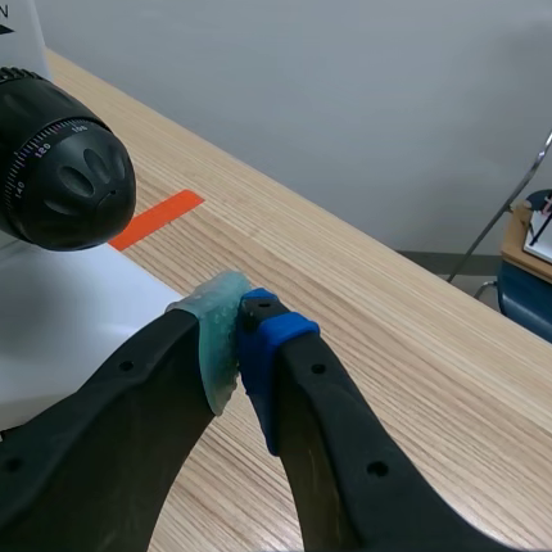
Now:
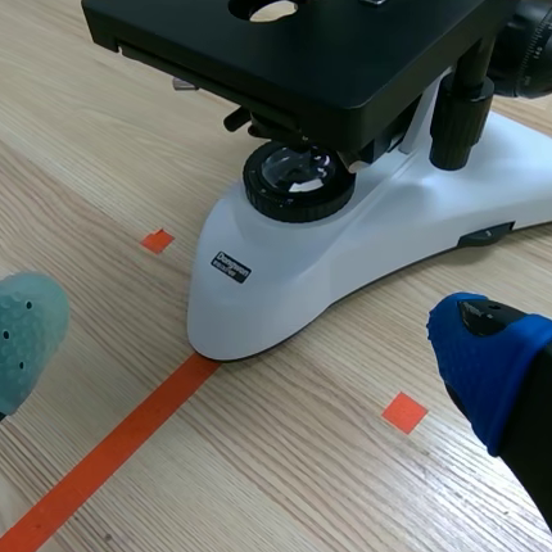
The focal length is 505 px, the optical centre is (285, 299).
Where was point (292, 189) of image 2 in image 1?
out of view
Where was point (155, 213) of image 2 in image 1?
out of view
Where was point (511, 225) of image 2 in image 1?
hidden
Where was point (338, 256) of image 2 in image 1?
out of view
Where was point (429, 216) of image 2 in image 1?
out of view
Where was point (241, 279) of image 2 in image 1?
out of view
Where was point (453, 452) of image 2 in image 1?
out of view
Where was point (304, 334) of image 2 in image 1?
out of view
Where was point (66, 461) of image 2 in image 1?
out of view
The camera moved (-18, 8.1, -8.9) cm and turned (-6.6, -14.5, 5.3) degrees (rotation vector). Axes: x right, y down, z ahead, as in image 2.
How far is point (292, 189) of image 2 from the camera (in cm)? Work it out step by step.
Match in image 1: out of view, so can't triangulate
Depth by eye ≈ 27.7 cm
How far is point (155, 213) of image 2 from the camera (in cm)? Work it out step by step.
Match in image 1: out of view, so can't triangulate
Depth by eye ≈ 39.2 cm
